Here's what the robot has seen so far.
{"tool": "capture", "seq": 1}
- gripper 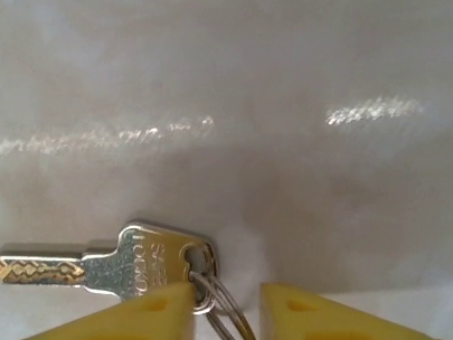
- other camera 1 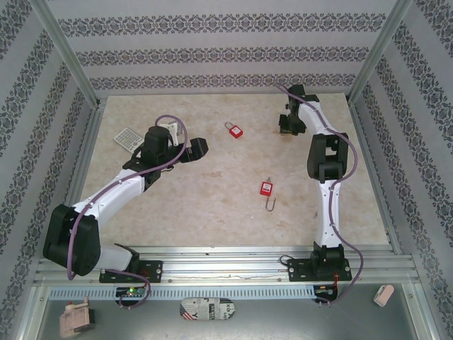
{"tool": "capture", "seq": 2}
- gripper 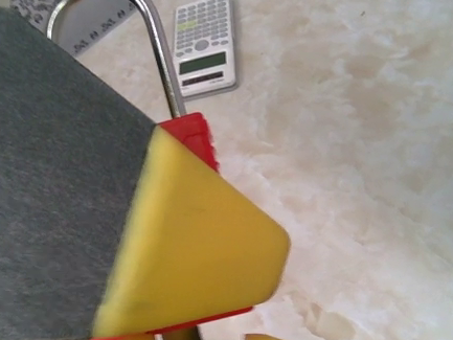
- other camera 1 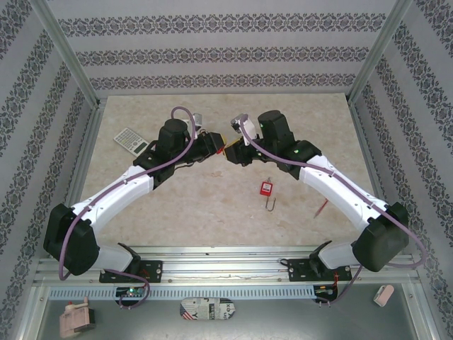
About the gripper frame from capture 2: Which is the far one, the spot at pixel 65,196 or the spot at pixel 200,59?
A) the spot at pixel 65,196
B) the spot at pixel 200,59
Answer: B)
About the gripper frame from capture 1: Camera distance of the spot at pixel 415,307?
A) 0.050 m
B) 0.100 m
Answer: B)
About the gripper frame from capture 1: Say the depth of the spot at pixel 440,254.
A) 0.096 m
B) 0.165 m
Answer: A)
